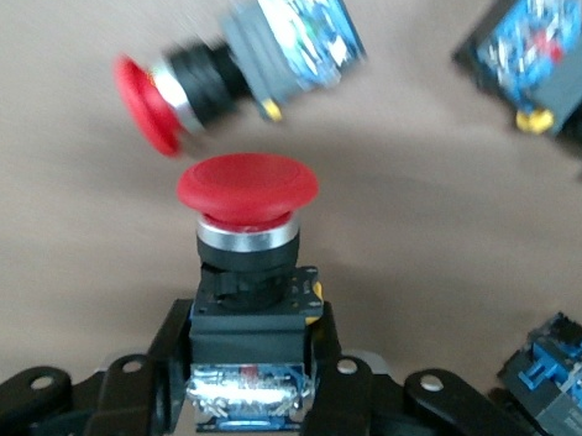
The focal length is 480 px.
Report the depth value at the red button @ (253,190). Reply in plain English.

Looks like 13.1cm.

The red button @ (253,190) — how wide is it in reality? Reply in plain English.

3.9cm, roughly.

